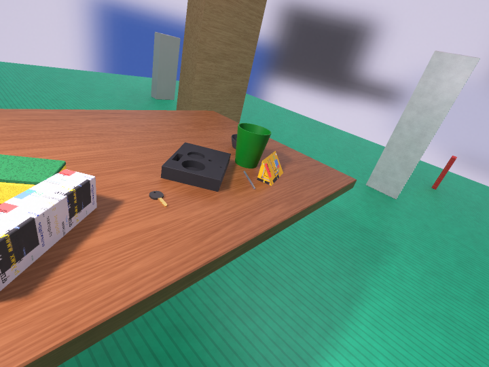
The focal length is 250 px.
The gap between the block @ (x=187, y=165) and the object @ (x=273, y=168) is 0.074 m.
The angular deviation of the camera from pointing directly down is 63 degrees.
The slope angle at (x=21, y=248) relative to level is 90 degrees.
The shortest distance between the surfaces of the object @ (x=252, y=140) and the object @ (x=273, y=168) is 0.021 m.
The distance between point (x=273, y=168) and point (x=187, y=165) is 0.202 m.
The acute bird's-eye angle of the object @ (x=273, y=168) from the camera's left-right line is 65 degrees.
